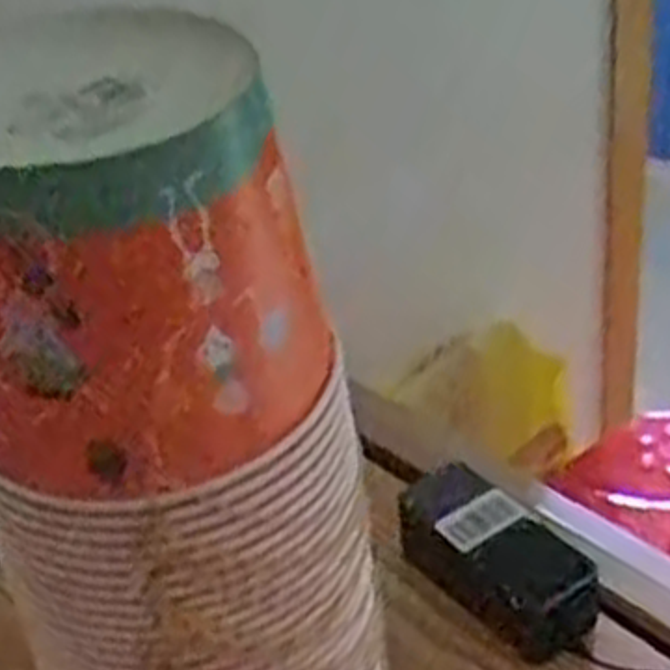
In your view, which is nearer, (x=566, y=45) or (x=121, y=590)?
(x=121, y=590)

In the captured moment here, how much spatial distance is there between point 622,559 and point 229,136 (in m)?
0.451

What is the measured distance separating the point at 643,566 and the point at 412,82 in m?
0.889

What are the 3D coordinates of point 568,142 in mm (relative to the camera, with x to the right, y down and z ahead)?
(263, -216, 1514)

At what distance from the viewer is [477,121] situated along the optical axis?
1585 mm

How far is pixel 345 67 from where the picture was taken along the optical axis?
1.631 meters

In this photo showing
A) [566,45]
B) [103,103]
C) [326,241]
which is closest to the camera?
[103,103]

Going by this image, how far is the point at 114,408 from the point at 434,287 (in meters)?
1.334

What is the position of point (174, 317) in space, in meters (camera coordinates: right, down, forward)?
(-0.056, -0.006, 0.479)

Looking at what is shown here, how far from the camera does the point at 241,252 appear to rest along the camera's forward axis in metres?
0.499

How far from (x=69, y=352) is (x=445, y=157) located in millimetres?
1211

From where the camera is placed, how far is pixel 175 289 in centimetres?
47.5

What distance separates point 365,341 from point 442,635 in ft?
3.835

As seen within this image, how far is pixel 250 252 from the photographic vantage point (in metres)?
0.504

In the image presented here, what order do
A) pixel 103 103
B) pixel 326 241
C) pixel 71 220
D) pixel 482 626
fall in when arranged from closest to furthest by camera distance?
pixel 71 220
pixel 103 103
pixel 482 626
pixel 326 241

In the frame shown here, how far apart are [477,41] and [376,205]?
306 millimetres

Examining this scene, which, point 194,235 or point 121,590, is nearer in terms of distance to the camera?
point 194,235

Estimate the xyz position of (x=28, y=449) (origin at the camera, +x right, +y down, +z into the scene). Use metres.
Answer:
(-0.115, 0.043, 0.513)

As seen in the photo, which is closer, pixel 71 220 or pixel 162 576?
pixel 71 220

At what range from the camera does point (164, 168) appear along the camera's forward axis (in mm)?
470

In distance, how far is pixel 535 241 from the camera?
1.655 metres

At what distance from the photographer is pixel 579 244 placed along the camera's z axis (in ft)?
5.334

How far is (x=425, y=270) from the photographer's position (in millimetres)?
1791
